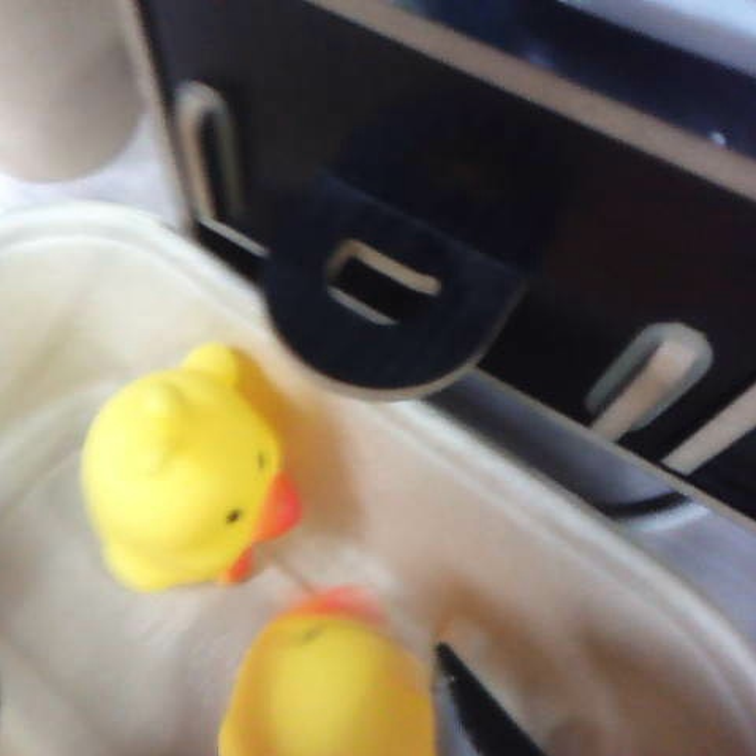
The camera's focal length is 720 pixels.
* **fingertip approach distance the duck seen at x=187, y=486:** 3.3 centimeters
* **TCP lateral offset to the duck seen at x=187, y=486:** left by 0.9 centimeters
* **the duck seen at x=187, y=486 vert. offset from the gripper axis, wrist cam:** up by 0.1 centimeters
